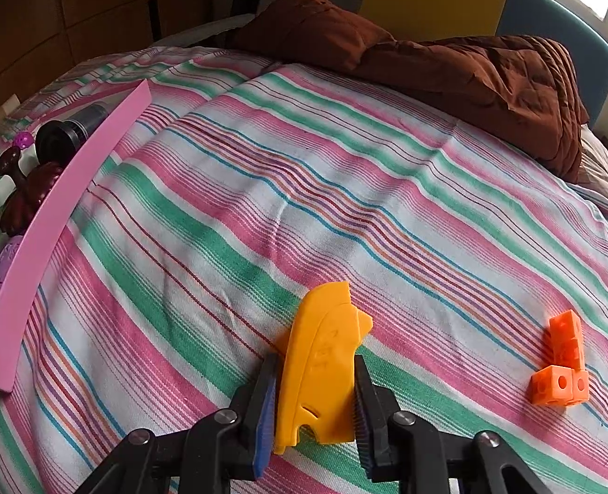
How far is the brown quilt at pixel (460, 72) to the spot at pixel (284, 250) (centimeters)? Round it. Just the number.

28

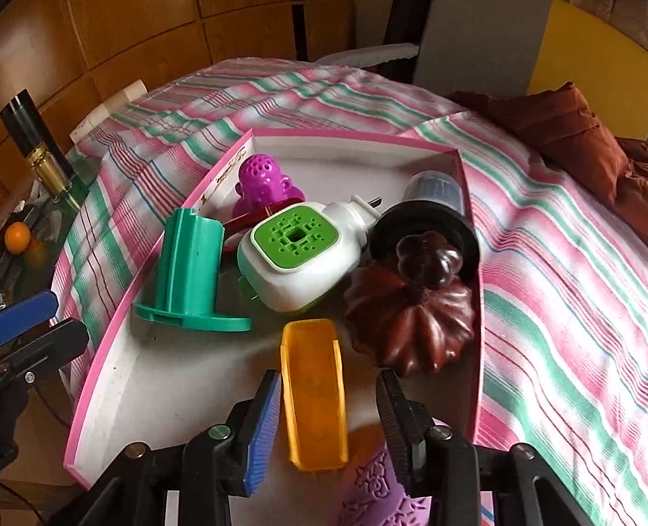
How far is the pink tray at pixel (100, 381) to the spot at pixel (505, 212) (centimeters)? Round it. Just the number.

32

